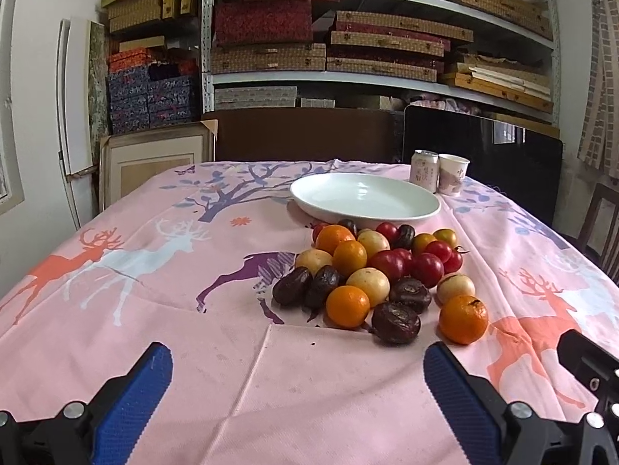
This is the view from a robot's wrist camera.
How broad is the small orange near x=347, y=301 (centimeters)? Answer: 3.8
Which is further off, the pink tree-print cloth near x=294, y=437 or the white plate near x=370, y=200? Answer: white plate
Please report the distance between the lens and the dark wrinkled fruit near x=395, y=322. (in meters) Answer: 0.240
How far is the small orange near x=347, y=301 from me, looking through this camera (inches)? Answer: 10.2
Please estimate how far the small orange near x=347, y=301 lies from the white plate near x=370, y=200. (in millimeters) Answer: 344
